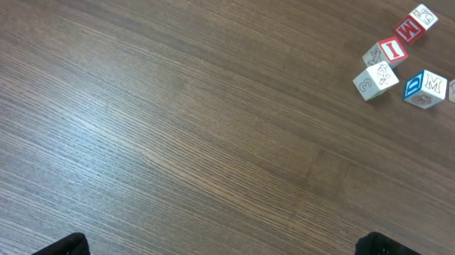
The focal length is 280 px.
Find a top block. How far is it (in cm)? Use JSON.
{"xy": [421, 18], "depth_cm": 35.0}
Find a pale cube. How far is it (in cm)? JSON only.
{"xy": [377, 79], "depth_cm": 31.3}
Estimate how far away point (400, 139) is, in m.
0.33
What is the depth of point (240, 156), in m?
0.29
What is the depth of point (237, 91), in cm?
31.2
